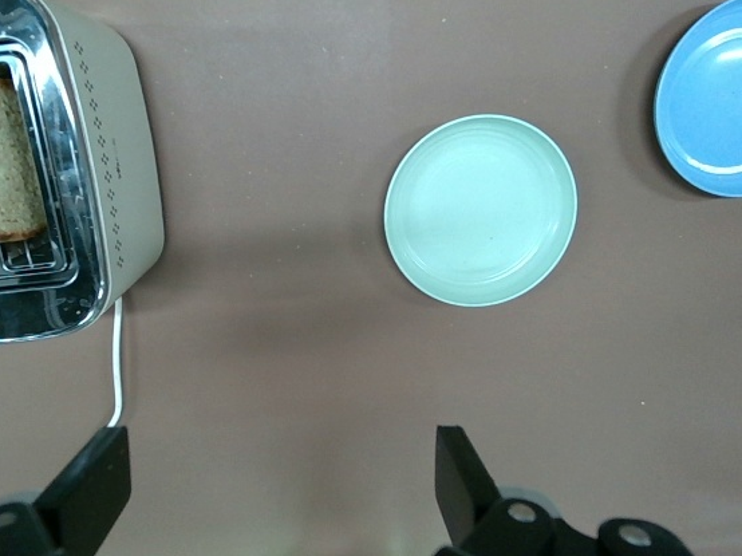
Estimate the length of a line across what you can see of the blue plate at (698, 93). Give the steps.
Physical size ≈ 16.2 cm
Edges: (698, 20), (698, 186)
Size in the image = 186 - 20 = 166 px
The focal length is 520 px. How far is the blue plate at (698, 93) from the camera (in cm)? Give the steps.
Distance from the camera = focal length * physical size / size in the image = 520 * 16.2 / 166 = 50.7 cm
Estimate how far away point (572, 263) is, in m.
0.566
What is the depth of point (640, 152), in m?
0.540
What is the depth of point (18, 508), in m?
0.107
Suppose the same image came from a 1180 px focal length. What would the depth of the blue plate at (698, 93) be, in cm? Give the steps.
Distance from the camera = focal length * physical size / size in the image = 1180 * 16.2 / 166 = 115.2 cm
